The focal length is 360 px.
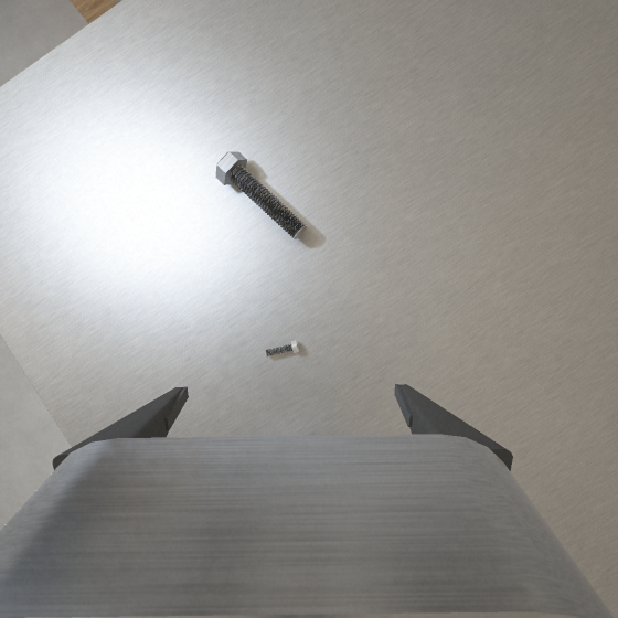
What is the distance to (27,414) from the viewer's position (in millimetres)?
1171

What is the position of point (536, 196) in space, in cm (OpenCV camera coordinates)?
(23.8, -11.7, 38.1)

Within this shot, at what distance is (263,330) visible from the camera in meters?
0.391

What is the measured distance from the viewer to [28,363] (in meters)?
0.402

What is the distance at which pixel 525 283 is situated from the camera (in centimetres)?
38.0

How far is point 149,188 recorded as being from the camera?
1.305ft

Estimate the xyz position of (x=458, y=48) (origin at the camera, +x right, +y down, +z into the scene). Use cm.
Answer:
(15.8, -27.6, 38.5)

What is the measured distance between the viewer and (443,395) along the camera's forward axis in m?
0.383

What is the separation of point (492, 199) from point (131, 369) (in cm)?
42.6

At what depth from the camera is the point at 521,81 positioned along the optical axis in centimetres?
38.2

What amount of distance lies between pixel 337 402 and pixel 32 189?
0.408 meters

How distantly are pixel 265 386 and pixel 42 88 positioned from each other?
0.411 meters

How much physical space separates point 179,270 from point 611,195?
1.512 feet

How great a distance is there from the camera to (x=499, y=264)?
382 mm
